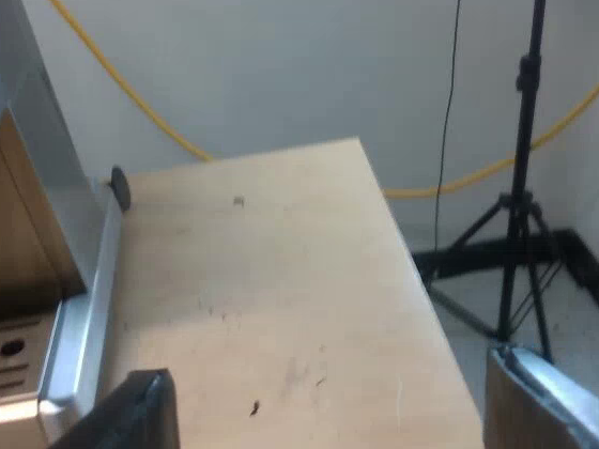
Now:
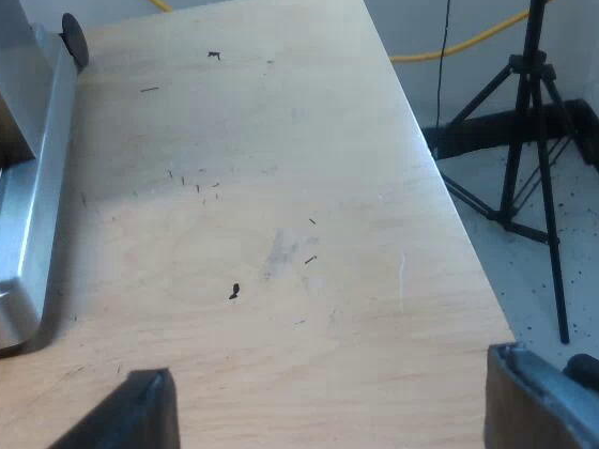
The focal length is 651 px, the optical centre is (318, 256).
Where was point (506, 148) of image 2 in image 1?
[501, 271]
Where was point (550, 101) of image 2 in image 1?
[538, 232]
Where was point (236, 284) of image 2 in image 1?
[257, 402]
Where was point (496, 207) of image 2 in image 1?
[494, 326]
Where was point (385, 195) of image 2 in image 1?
[385, 325]
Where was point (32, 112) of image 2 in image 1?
[89, 254]
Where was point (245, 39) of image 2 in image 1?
[265, 187]
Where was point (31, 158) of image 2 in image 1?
[85, 291]
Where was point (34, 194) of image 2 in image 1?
[88, 322]
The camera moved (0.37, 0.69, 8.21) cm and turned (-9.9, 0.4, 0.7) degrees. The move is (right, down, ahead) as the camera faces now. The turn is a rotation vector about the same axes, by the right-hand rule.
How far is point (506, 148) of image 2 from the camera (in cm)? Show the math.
Match in image 1: (501, 271)
Lens distortion: small
Without the rotation = (501, 271) rotated by (9.9, -0.4, -0.7) degrees = (498, 156)
Disparity in x = 498 − 506 = -8 px, too small to triangulate
Depth by eye ≈ 162.4 cm
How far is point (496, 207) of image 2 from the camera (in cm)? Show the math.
Match in image 1: (494, 326)
Lens distortion: small
Without the rotation = (494, 326) rotated by (9.9, -0.4, -0.7) degrees = (489, 211)
Disparity in x = 489 − 496 = -7 px, too small to triangulate
Depth by eye ≈ 149.0 cm
